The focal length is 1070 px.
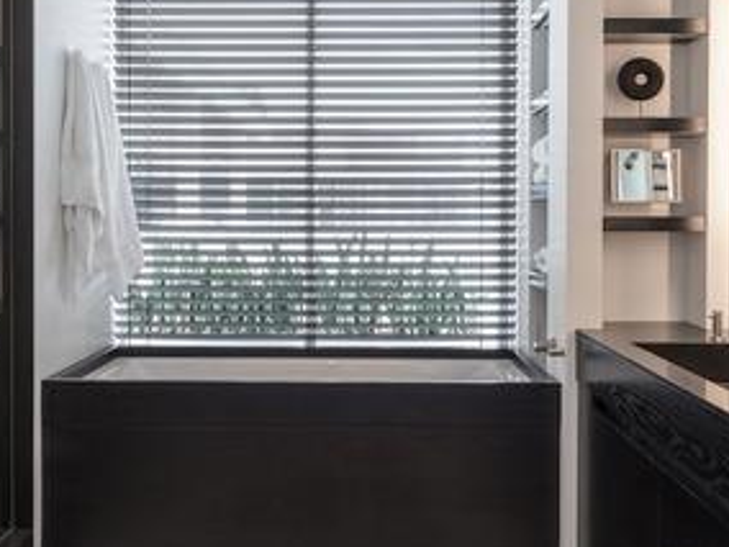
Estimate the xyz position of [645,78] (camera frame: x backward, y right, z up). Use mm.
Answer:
(-3617, 953, 664)

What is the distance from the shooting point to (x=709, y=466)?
2.20 meters

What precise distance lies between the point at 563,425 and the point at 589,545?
394 mm

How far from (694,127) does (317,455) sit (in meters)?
1.64

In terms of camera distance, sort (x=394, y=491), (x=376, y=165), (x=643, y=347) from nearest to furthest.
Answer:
1. (x=643, y=347)
2. (x=394, y=491)
3. (x=376, y=165)

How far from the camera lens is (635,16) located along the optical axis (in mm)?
3688

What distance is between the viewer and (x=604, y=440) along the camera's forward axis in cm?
321

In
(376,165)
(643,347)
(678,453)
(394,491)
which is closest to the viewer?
(678,453)

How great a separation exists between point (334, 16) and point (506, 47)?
0.72 metres

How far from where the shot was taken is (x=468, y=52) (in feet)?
14.3

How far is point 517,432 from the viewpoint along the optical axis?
142 inches

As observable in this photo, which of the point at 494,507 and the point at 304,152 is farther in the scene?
the point at 304,152

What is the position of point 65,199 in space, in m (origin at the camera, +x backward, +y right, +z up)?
(-3.62, -1.03, 0.26)

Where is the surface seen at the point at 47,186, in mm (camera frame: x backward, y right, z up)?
(-3504, -1053, 290)

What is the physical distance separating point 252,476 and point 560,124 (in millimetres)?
1560

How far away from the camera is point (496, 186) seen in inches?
173

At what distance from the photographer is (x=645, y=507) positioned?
2.79m

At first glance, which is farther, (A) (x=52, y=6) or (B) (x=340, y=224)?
(B) (x=340, y=224)

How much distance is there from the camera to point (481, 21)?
4.35 meters

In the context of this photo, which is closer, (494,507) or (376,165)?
(494,507)

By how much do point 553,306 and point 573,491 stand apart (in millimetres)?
620

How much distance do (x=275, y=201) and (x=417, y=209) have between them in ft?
1.92

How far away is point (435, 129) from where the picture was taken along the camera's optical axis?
4.38 m
